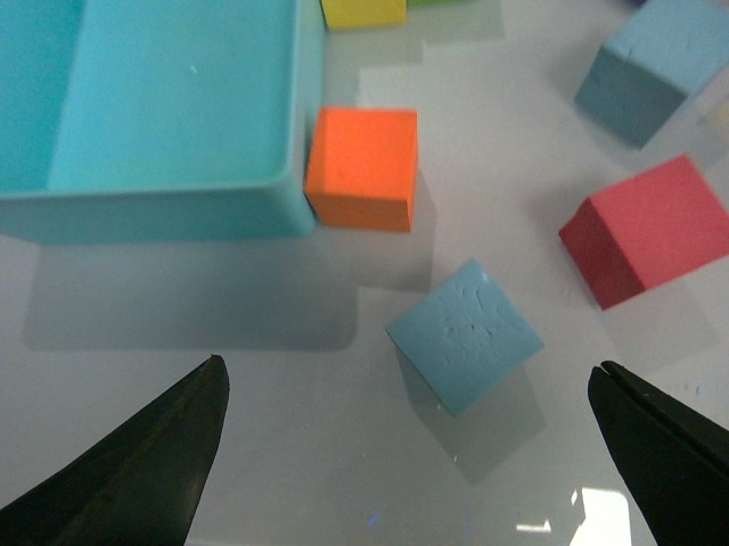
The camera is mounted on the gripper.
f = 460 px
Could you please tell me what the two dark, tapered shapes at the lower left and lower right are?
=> The gripper's fingers
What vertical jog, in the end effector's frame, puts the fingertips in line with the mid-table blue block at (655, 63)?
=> 4.7 cm up
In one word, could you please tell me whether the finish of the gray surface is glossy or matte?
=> Glossy
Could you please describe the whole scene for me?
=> Several colored blocks, including orange, red and blue ones, are spread over a shiny, pale gray surface. A turquoise open-topped container sits at the upper left. Two dark gripper fingers reach in from the lower corners.
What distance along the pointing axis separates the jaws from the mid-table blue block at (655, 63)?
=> 21.2 cm
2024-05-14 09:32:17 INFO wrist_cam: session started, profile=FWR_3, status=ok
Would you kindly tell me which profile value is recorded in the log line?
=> The profile value recorded in the log line is FWR_3.
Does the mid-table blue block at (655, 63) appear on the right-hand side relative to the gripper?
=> Yes
